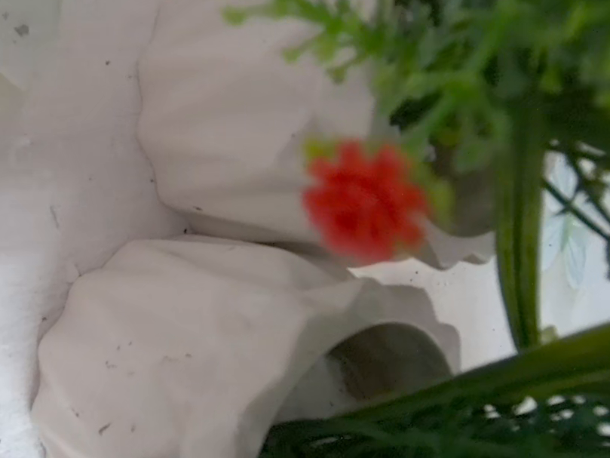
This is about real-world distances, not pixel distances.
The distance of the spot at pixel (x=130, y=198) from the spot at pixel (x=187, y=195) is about 1.9 cm.
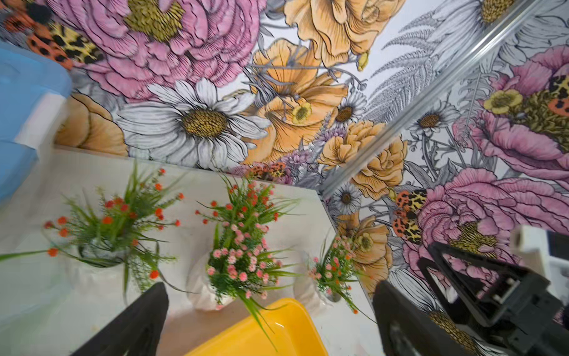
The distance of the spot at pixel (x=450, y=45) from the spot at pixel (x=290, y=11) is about 46.9 cm.
